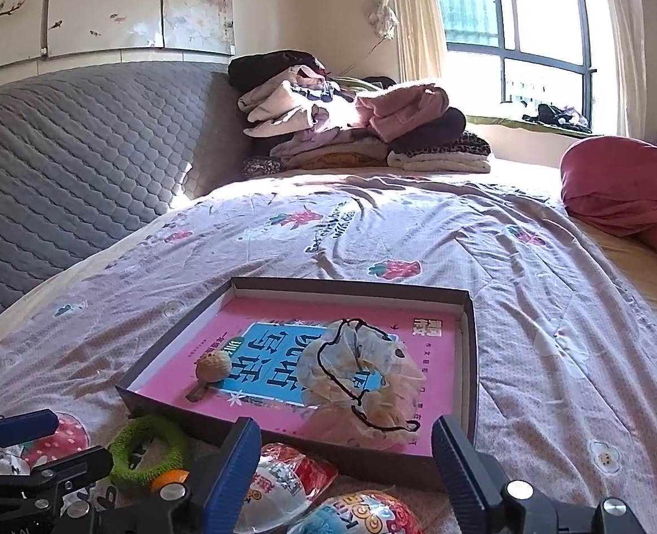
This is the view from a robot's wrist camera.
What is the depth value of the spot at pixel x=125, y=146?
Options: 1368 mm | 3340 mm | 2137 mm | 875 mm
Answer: 875 mm
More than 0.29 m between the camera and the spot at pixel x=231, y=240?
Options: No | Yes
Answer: Yes
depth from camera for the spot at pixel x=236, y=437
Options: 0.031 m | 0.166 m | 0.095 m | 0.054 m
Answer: 0.095 m
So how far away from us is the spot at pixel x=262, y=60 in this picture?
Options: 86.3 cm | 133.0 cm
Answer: 133.0 cm
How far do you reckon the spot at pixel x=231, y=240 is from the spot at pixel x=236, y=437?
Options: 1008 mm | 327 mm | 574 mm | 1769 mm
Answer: 574 mm
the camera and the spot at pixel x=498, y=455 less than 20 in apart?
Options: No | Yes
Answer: Yes
